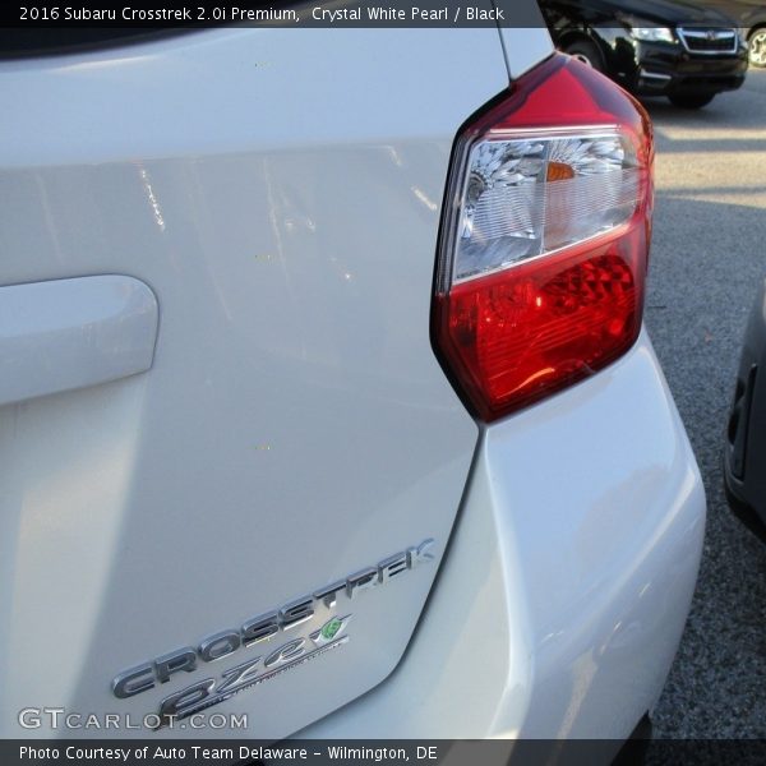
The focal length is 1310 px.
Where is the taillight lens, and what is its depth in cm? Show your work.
Position in the image: (545, 239)
Endpoints: (504, 413), (584, 65)
Apparent size = √((584 − 504)² + (413 − 65)²) = 357 px
Actual size ≈ 39.6 cm
Distance = focal length × actual size / apparent size = 1310 × 39.6 / 357 = 145.3 cm
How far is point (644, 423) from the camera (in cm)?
156.5
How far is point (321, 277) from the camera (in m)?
1.304
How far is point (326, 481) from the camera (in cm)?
135.4
